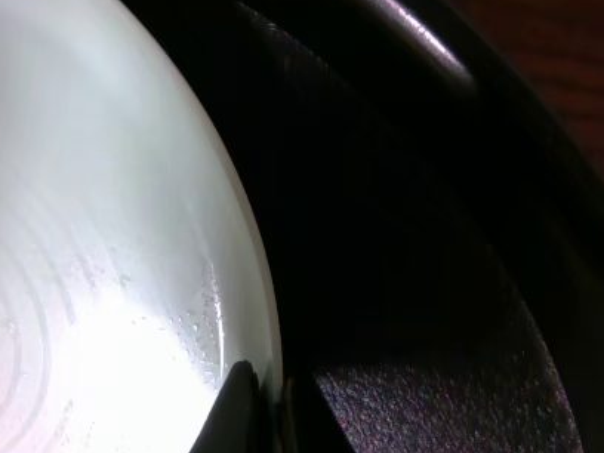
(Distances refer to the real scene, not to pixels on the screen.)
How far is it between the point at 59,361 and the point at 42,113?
53 mm

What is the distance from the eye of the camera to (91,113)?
9.2 cm

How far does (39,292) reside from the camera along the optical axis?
3.88 inches

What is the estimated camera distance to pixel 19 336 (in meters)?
0.100

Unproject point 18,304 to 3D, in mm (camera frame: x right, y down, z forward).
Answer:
(-62, 17, 99)

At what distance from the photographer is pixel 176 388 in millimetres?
100

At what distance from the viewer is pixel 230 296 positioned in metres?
0.096

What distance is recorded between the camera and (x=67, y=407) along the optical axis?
101 millimetres

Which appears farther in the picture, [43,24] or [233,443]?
[43,24]

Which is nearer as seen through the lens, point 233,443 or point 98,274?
point 233,443

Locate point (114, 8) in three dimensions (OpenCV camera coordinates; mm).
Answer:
(-35, -41, 86)

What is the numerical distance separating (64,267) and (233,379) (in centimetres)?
4.5

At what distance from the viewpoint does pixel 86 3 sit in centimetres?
8.6

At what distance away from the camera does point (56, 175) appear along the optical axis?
94 mm

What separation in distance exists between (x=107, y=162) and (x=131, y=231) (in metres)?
0.015

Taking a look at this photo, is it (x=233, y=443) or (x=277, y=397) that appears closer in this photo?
(x=233, y=443)

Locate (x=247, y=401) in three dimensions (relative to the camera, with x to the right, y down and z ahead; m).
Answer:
(-0.009, 0.028, 0.076)

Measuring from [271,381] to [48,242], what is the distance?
0.055 metres

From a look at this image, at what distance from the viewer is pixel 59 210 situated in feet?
0.314
